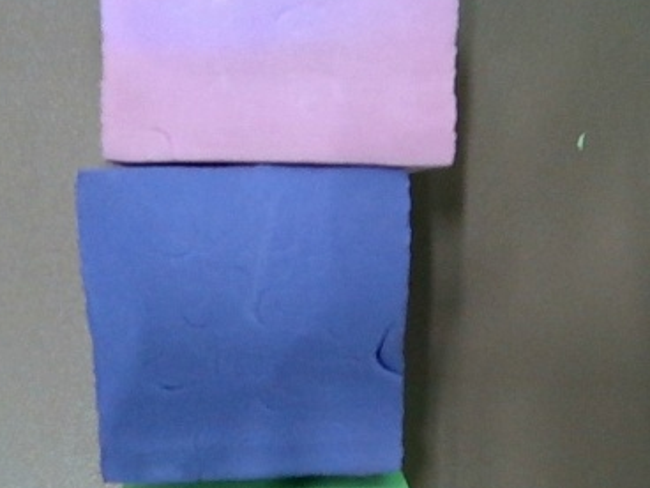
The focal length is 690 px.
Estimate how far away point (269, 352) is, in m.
0.123
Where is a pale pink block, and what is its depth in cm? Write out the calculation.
Pixel: (281, 23)
Edges: (103, 30), (454, 30)
Apparent size = 454 - 103 = 351 px
Actual size ≈ 5.9 cm
Depth = focal length · actual size / apparent size = 690 · 5.9 / 351 = 11.6 cm
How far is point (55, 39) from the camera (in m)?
0.168
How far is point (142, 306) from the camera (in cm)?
12.0
